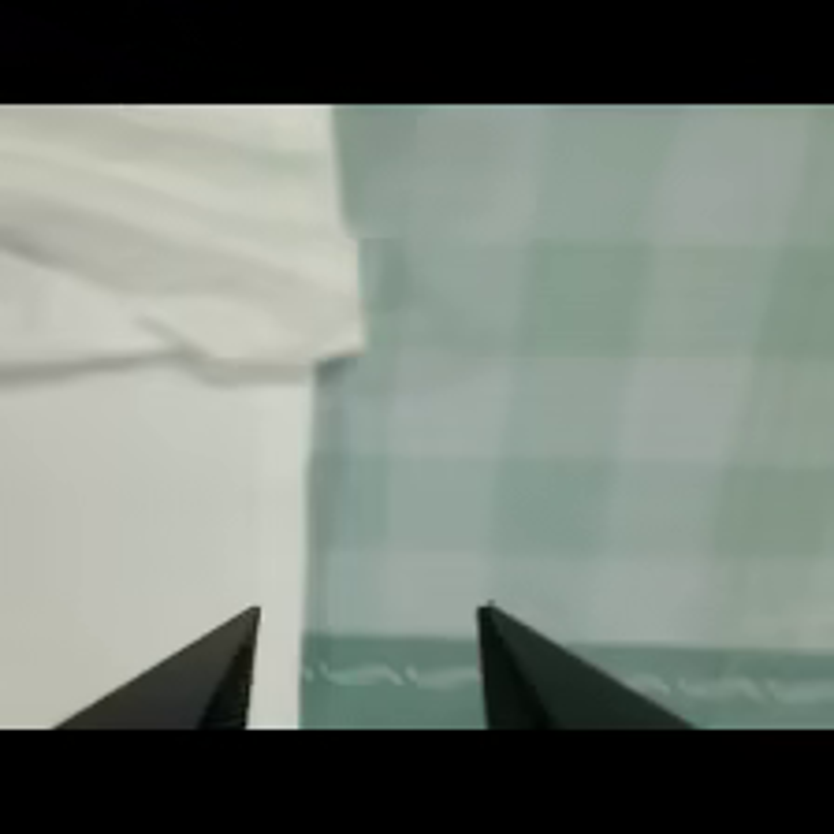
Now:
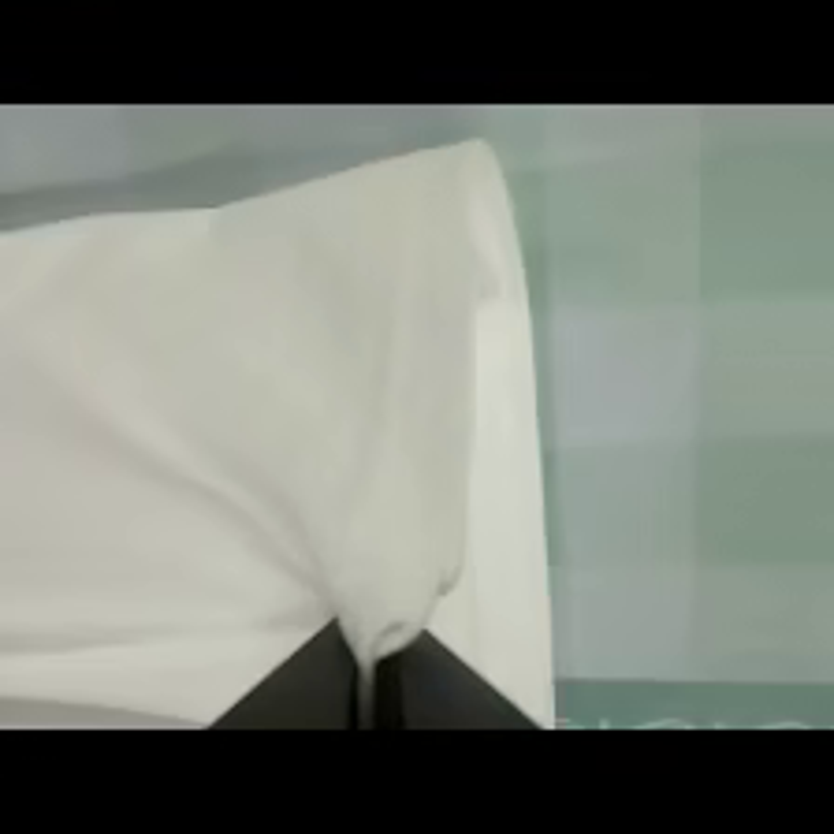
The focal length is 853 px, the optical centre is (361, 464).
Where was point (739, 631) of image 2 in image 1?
[538, 612]
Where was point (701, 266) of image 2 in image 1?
[525, 324]
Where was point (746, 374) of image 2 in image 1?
[554, 411]
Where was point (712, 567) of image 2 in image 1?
[521, 562]
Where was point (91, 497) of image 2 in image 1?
out of view
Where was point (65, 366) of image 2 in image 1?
out of view
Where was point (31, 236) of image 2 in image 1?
out of view
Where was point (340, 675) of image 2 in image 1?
on the gripper
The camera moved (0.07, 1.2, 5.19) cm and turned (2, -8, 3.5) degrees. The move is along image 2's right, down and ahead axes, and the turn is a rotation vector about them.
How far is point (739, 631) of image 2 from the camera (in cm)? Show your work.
In image 1: (538, 612)
Lens distortion: small
Corrected for the turn = (538, 612) rotated by (-2, 8, -3.5) degrees = (679, 634)
Shift in x = 679 - 739 = -60 px
Pixels from centre = 679 - 361 = 318 px
Depth = (focal length × move right - pixels from centre × move ahead) / shift = (853 × 0.07 - 318 × 5.19) / (-60) = (59.71 - 1650.42) / (-60) = -1590.71 / (-60) = 26.5 cm
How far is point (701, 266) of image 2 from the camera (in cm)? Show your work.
In image 1: (525, 324)
Lens distortion: small
Corrected for the turn = (525, 324) rotated by (-2, 8, -3.5) degrees = (643, 336)
Shift in y = 336 - 266 = 70 px
Pixels from centre = 336 - 464 = -128 px
Depth = (focal length × move down - pixels from centre × move ahead) / shift = (853 × 1.2 - (-128) × 5.19) / 70 = (1023.6 - (-664.32)) / 70 = 1687.92 / 70 = 24.1 cm
